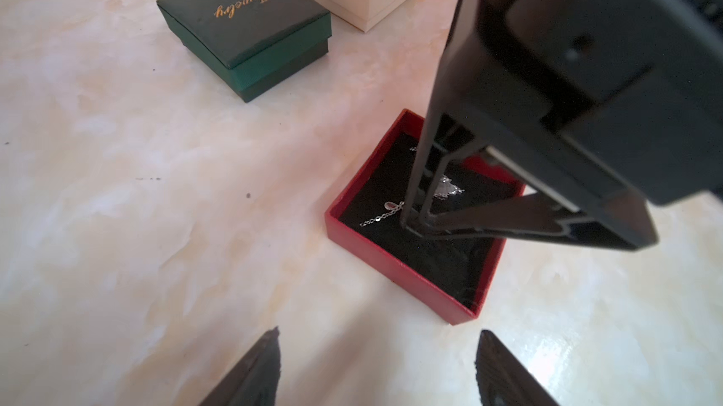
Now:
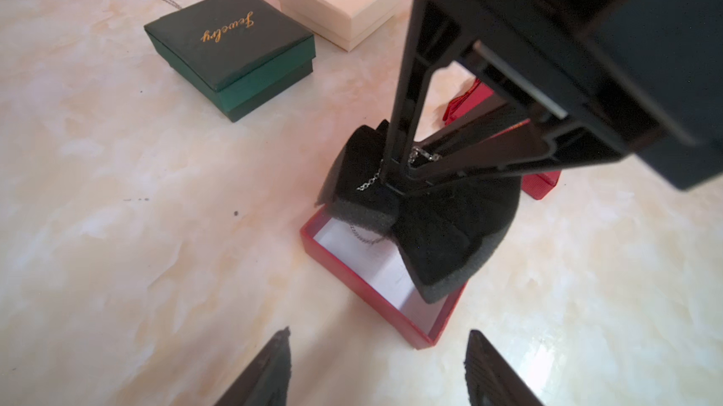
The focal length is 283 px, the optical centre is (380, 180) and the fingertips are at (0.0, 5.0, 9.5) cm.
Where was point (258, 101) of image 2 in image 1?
[272, 81]
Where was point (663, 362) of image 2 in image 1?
[700, 367]
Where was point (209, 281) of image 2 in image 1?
[220, 264]
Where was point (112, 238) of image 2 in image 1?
[124, 217]
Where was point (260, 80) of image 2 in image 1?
[274, 59]
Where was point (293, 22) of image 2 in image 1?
out of view
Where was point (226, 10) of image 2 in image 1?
out of view
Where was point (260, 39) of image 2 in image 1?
[274, 16]
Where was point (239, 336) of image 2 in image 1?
[250, 322]
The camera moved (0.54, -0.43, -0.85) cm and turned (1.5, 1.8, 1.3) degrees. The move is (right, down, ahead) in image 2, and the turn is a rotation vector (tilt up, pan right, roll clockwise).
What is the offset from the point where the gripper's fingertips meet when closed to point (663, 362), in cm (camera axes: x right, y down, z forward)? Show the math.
In image 1: (700, 367)
Lens distortion: small
With the camera's turn undone = (700, 367) rotated by (-1.5, -1.8, -1.3) degrees = (690, 364)
Shift in x = 690 - 663 = 27 px
Pixels from centre = 690 - 380 = 310 px
Depth = (focal length * move right - pixels from centre * move ahead) / shift = (283 * 0.54 - 310 * (-0.85)) / 27 = (152.82 - (-263.5)) / 27 = 416.32 / 27 = 15.4 cm
Right of the camera ~ 15.4 cm
Down from the camera ~ 9.3 cm
Offset = (right, down, depth) - fingertips = (15.4, 9.3, 15.4) - (0.0, 5.0, 9.5) = (15.4, 4.3, 5.9) cm
Would closing now pinch that exact spot? no
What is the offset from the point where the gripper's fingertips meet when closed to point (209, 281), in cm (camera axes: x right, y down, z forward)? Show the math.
In image 1: (220, 264)
Lens distortion: small
With the camera's turn undone = (220, 264) rotated by (-1.5, -1.8, -1.3) degrees = (209, 278)
Shift in y = 278 - 281 = -3 px, too small to triangulate
Depth ~ 15.5 cm
Right of the camera ~ -9.4 cm
Down from the camera ~ 5.2 cm
Offset = (right, down, depth) - fingertips = (-9.4, 5.2, 15.5) - (0.0, 5.0, 9.5) = (-9.4, 0.2, 6.0) cm
Would closing now pinch that exact spot? no
